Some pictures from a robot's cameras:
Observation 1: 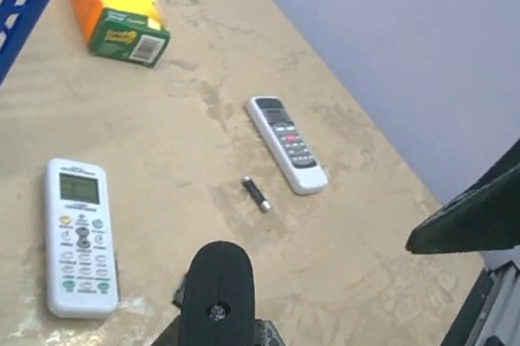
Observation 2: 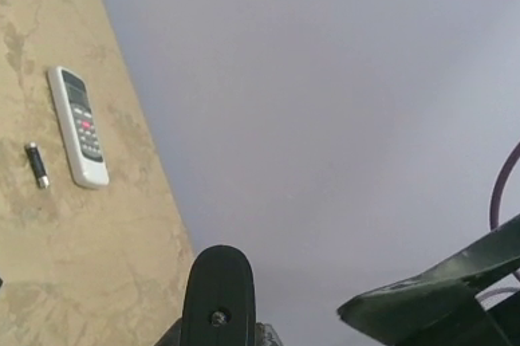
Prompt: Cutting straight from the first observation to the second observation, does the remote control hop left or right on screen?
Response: left

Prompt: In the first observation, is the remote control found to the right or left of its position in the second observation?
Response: right

